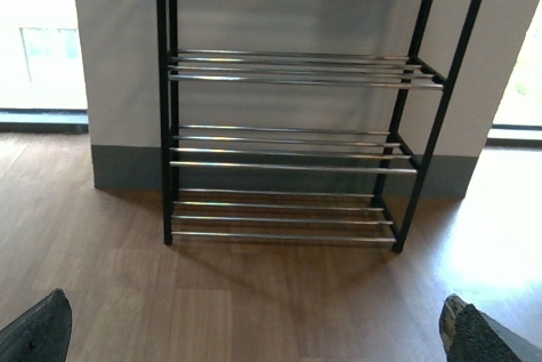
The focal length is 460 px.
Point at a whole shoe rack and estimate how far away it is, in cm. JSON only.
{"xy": [374, 152], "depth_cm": 110.0}
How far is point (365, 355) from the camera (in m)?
0.71
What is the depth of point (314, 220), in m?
0.99
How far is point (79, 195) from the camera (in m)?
1.13
